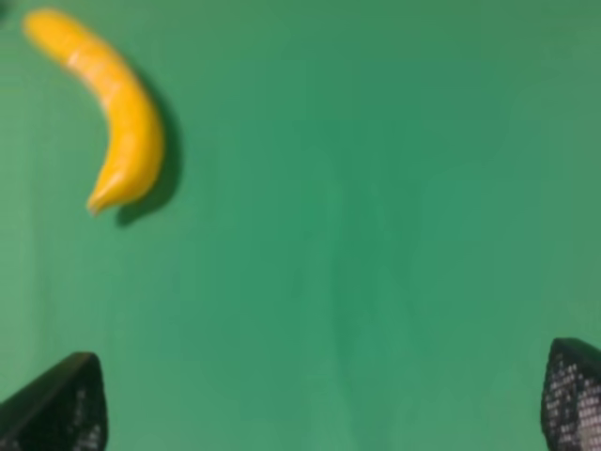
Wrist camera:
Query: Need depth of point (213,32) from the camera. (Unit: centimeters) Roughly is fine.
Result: 48 cm.
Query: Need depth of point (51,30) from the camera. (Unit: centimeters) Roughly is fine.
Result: 46 cm.
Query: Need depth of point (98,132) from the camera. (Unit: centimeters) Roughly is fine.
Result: 45 cm.
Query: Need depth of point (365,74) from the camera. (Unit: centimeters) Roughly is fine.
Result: 47 cm.
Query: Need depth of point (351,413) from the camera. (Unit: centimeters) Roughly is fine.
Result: 37 cm.
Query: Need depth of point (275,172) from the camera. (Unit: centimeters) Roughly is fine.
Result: 44 cm.
